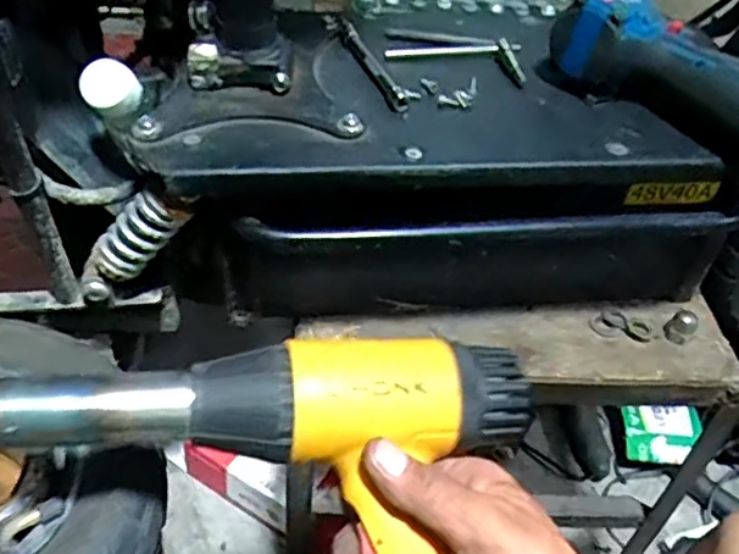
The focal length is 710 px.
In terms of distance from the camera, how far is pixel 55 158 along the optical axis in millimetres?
462

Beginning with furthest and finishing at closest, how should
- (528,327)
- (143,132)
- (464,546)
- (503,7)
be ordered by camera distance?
(503,7) → (528,327) → (143,132) → (464,546)

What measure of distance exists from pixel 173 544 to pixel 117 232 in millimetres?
445

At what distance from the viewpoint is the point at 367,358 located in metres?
0.346

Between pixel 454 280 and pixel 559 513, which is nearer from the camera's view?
pixel 454 280

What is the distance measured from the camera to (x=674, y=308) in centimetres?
59.2

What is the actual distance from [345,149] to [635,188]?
20.6cm

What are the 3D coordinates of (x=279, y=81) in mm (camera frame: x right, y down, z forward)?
(-59, -130, 468)

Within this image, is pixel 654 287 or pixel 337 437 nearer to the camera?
pixel 337 437

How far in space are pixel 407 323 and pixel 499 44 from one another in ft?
0.740

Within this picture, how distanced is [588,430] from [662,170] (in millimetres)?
517

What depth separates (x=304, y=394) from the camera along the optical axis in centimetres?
32.2

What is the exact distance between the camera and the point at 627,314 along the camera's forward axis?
57.2 centimetres

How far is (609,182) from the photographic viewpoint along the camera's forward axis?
0.471 meters

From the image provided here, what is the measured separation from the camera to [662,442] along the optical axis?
2.911 feet

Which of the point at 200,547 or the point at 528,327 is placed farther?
the point at 200,547

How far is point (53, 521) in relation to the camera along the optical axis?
37.0cm

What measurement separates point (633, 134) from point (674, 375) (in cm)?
19.0

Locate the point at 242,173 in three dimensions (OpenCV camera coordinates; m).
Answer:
(-0.076, -0.062, 0.423)

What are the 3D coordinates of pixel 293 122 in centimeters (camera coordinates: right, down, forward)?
(-4.9, -10.0, 45.5)

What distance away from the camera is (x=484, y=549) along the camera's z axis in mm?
299

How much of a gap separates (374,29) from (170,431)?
1.209 ft

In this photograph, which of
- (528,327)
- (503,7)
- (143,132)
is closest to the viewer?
(143,132)
